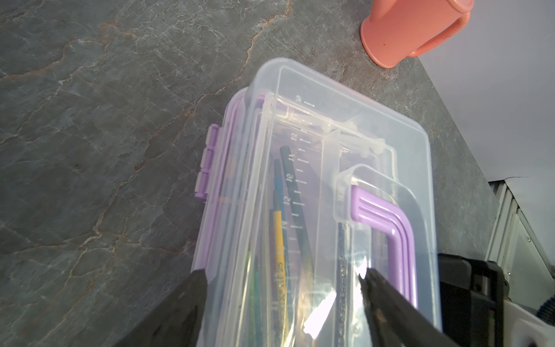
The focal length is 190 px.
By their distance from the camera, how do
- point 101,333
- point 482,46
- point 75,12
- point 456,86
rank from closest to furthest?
point 101,333
point 75,12
point 482,46
point 456,86

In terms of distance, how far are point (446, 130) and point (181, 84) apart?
19.56 inches

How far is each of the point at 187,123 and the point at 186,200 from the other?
73 millimetres

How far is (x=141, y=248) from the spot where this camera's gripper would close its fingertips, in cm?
13.7

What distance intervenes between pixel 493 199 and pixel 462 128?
168mm

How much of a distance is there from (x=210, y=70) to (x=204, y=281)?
8.00 inches

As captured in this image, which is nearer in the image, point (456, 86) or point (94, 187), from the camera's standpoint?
point (94, 187)

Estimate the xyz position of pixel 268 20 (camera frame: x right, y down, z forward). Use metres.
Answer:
(-0.014, -0.190, 0.262)

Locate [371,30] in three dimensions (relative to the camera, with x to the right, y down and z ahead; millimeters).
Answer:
(152, -217, 321)

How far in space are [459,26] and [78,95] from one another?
49.6 cm

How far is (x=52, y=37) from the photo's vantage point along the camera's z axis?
16.5cm

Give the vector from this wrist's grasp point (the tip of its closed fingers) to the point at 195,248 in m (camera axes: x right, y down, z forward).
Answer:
(-0.078, 0.018, 0.086)

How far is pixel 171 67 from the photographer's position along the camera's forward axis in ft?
0.659

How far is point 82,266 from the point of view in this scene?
0.149 m

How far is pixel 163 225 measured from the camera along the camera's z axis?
0.571ft

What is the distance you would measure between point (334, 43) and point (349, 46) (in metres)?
0.033

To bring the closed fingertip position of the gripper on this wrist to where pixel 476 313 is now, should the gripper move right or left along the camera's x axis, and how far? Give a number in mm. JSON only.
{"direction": "right", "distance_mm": 149}

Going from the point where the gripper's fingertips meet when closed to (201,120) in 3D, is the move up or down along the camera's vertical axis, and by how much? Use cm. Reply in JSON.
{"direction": "up", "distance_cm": 10.0}

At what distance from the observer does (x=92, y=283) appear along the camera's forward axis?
0.489 ft

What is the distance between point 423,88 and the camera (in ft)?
1.306

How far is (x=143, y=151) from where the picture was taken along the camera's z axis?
17.8 centimetres

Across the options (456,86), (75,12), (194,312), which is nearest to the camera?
(194,312)

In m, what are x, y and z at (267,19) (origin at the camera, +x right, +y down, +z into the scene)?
(-0.016, -0.191, 0.262)

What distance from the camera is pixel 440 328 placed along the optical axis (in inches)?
6.07

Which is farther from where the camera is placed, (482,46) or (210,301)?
(482,46)

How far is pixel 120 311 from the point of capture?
0.501 ft
